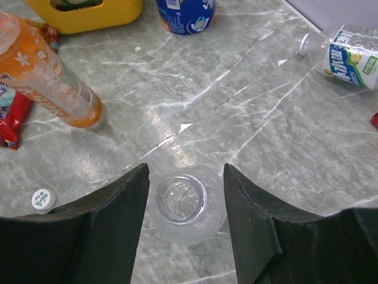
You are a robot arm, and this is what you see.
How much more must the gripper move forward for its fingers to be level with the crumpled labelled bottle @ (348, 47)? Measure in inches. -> 8.3
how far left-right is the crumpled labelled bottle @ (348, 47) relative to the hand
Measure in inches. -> right: 8.3
